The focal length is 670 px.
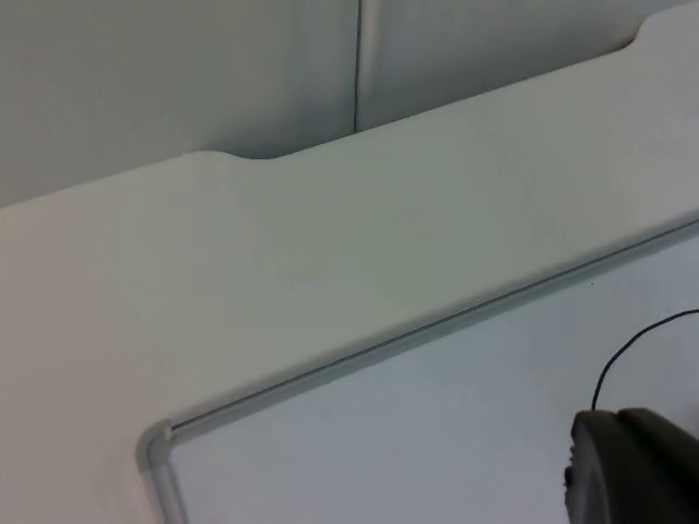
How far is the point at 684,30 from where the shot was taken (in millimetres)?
602

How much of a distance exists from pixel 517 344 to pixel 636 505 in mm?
352

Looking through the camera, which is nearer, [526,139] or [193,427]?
[193,427]

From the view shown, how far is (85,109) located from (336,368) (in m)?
0.239

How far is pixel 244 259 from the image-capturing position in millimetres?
461

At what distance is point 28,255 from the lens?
0.456 m

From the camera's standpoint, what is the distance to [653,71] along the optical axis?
572 mm

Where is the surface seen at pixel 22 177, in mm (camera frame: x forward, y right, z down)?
(470, -230, -67)

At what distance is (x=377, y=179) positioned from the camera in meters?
0.501

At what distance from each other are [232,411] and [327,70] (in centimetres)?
26.5

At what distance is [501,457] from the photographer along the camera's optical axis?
1.290 ft

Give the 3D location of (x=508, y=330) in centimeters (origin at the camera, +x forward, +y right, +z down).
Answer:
(43.6, 10.0, 3.7)

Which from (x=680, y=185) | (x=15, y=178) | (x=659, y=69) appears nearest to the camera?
(x=15, y=178)

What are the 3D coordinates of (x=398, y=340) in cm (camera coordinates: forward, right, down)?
(42.9, 2.8, 4.2)

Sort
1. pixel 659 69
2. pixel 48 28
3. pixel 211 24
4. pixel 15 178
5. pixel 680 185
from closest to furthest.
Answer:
pixel 48 28
pixel 211 24
pixel 15 178
pixel 680 185
pixel 659 69

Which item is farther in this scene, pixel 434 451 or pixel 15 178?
pixel 15 178

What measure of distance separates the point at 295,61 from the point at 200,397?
249mm

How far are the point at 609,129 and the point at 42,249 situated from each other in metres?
0.433

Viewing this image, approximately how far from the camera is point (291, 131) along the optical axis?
55.0 cm

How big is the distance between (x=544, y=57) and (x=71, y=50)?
0.403 m

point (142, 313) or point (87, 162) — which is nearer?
point (142, 313)

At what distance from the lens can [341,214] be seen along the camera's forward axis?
19.02 inches

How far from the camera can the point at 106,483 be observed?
382mm
